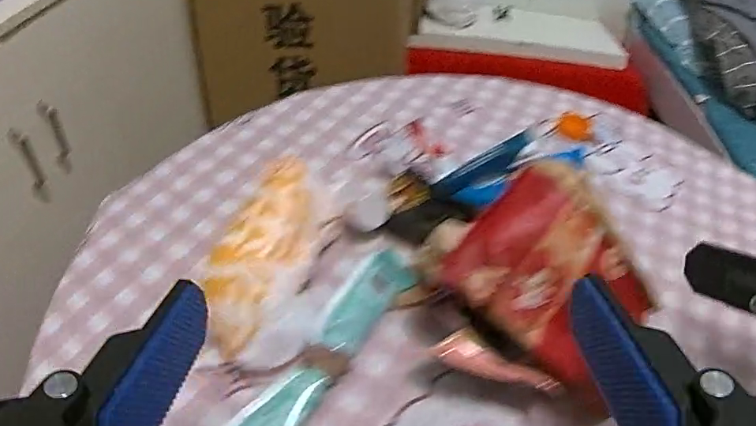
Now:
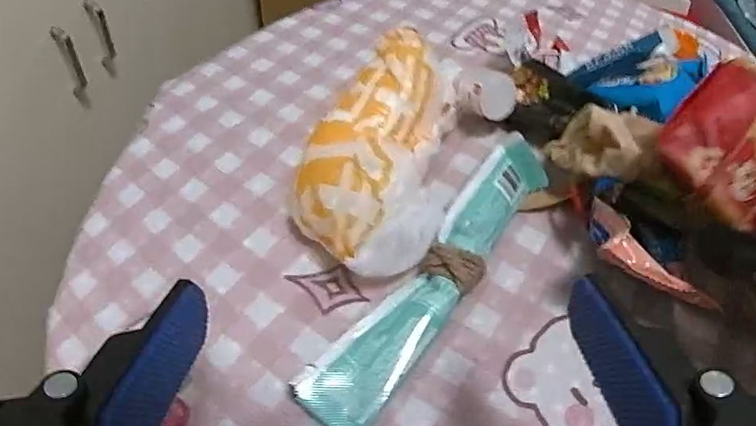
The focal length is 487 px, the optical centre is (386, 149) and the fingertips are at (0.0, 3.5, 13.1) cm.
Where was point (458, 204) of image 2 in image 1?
[329, 308]
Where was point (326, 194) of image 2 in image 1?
[217, 306]
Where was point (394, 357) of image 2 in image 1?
out of view
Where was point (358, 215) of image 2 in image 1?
[240, 323]
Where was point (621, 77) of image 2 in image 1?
[492, 177]
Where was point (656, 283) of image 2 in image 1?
[487, 374]
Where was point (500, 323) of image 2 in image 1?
[367, 403]
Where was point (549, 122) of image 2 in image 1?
[421, 227]
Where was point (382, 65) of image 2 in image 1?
[264, 195]
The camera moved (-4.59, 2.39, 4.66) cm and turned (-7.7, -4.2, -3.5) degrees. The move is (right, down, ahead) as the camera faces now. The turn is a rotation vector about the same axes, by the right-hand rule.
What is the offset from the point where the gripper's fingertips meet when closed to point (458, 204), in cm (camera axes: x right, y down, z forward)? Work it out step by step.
Same point in image 1: (329, 308)
Lens distortion: small
With the camera's turn undone = (329, 308) rotated by (7.7, 4.2, 3.5) degrees = (359, 235)
Disparity in x = 359 − 458 = -99 px
Pixels from centre = 359 − 386 = -27 px
Depth = (focal length × move right − pixels from centre × move ahead) / disparity = (487 × (-4.59) − (-27) × 4.66) / (-99) = (-2235.33 − (-125.82)) / (-99) = -2109.51 / (-99) = 21.3 cm
Right of the camera = (x − centre x) × depth / focal length = (458 − 386) × 21.3 / 487 = 3.1 cm
Down from the camera = (y − centre y) × depth / focal length = (204 − 149) × 21.3 / 487 = 2.4 cm
From the fingertips = (right, down, depth) − fingertips = (3.1, 2.4, 21.3) − (0.0, 3.5, 13.1) = (3.1, -1.1, 8.2) cm
Between the fingers? no
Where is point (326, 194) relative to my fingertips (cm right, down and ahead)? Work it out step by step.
Same point in image 1: (217, 306)
Lens distortion: too large to triangulate
Depth by eye ≈ 18.3 cm
Right of the camera = (x − centre x) × depth / focal length = (326 − 386) × 18.3 / 487 = -2.3 cm
Down from the camera = (y − centre y) × depth / focal length = (194 − 149) × 18.3 / 487 = 1.7 cm
From the fingertips = (right, down, depth) − fingertips = (-2.3, 1.7, 18.3) − (0.0, 3.5, 13.1) = (-2.3, -1.8, 5.2) cm
Between the fingers? no
